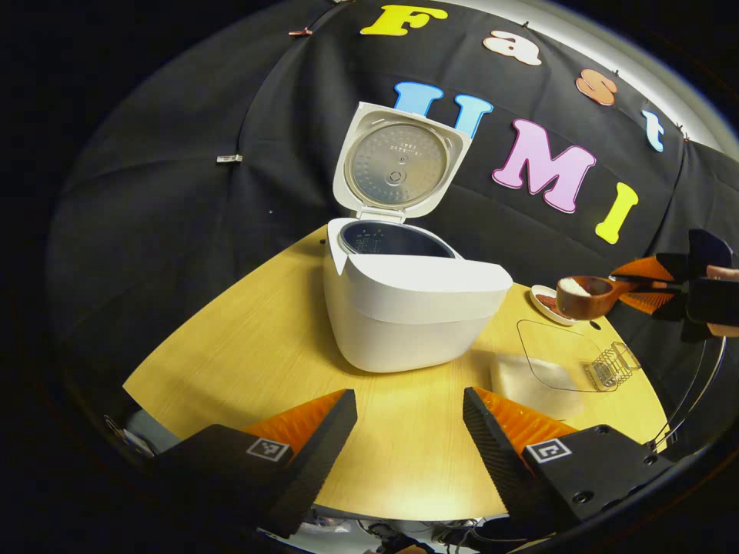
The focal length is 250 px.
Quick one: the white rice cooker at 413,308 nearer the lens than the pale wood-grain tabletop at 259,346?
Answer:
Yes
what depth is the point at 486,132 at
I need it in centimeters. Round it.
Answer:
60 centimeters
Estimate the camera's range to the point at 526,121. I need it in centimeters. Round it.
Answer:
53 centimeters
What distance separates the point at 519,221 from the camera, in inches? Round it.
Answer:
28 inches
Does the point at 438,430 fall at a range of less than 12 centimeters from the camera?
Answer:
No
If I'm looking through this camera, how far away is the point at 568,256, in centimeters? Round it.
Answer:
70 centimeters
